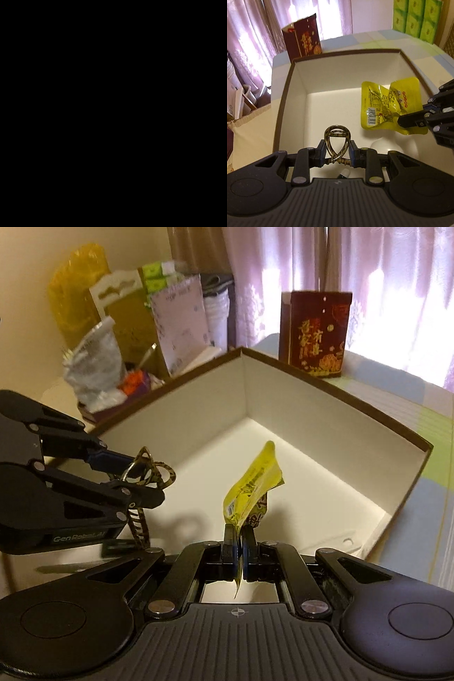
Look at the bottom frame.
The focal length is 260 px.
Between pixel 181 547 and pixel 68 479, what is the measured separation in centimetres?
16.9

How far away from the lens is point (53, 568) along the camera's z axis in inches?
9.73

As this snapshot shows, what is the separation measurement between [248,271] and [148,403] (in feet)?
4.637

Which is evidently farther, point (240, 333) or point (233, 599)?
point (240, 333)

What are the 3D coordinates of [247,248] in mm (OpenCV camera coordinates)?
(102, -1158, 1123)

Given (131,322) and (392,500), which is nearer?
(392,500)

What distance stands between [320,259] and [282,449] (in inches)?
47.63

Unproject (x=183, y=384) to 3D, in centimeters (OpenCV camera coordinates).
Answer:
(-4.8, -7.8, 28.4)

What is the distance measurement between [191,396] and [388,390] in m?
0.361

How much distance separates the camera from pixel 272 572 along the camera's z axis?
8.8 cm

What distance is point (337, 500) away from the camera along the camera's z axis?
27.8 centimetres

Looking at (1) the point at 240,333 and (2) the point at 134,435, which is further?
(1) the point at 240,333

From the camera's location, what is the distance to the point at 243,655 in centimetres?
3.9

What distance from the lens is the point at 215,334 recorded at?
4.443 feet

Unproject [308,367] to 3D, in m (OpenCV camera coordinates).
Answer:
(0.139, -0.151, 0.416)

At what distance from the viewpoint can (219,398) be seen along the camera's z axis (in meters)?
0.331

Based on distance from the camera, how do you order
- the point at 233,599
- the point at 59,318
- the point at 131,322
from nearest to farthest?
the point at 233,599 < the point at 131,322 < the point at 59,318

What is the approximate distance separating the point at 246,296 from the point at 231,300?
0.094 m

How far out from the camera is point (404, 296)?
872 mm

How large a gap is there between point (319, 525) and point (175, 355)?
102.1 cm

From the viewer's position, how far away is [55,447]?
6.22 inches

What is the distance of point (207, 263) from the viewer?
4.437 ft

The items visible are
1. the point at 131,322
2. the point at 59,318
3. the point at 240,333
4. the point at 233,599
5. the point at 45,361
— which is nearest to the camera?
the point at 233,599
